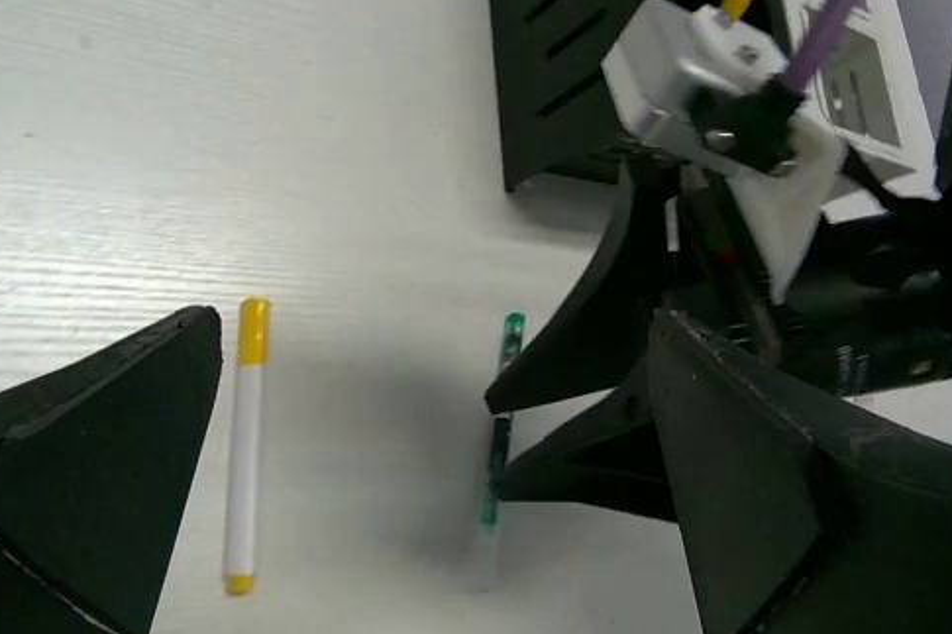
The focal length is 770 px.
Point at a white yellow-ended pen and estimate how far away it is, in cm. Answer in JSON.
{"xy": [248, 438], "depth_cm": 33.3}
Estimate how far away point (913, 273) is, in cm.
22.6
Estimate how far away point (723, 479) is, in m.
0.11
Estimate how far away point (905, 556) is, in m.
0.06
